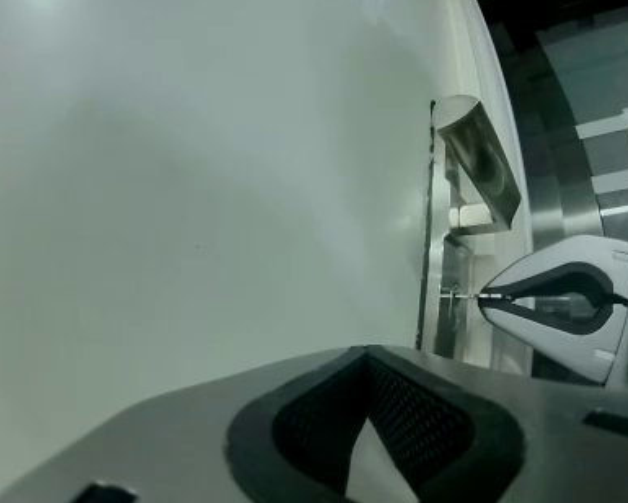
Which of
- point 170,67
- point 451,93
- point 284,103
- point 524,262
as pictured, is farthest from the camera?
point 451,93

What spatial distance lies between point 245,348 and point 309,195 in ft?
0.23

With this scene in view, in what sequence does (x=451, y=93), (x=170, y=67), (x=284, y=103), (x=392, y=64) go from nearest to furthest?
(x=170, y=67), (x=284, y=103), (x=392, y=64), (x=451, y=93)

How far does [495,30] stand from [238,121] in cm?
118.4

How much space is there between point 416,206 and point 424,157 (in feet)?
0.17

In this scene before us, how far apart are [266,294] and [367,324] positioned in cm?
6.4

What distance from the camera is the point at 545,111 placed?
439 millimetres

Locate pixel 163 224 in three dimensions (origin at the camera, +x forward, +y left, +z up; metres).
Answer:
(0.077, 0.049, 0.008)

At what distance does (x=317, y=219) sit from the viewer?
115 millimetres

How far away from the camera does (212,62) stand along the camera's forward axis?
0.08m

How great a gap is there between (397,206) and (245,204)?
0.341ft

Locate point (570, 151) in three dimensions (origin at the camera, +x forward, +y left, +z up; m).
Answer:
(0.382, -0.638, 0.247)

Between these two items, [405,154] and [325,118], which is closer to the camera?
[325,118]

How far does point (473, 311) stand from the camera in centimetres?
19.5

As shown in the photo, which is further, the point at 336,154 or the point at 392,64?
the point at 392,64

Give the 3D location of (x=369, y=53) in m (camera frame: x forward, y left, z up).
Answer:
(0.148, -0.036, 0.149)

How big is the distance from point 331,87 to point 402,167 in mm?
76

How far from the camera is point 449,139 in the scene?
9.7cm

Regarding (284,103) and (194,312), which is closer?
(194,312)

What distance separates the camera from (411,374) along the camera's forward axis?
79mm

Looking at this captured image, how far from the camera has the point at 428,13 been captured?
0.24 meters

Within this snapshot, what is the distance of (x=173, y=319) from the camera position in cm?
7.8

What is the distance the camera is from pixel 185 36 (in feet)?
0.25
